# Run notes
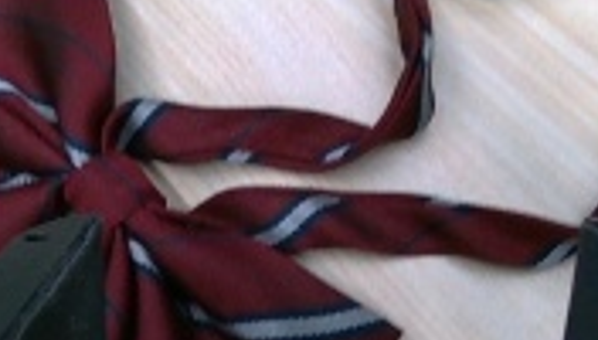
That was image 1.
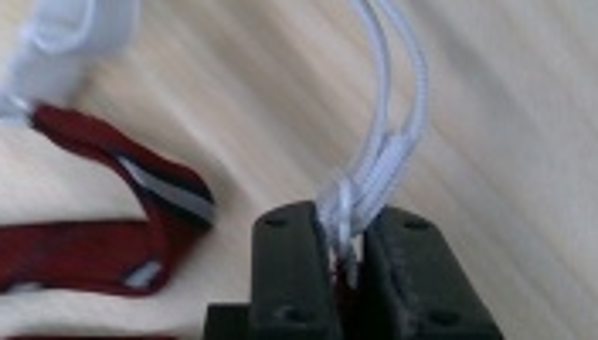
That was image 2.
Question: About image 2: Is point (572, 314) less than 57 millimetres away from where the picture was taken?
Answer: No.

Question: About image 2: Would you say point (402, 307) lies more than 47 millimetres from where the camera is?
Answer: Yes.

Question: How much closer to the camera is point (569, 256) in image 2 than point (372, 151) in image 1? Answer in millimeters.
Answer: 28 millimetres.

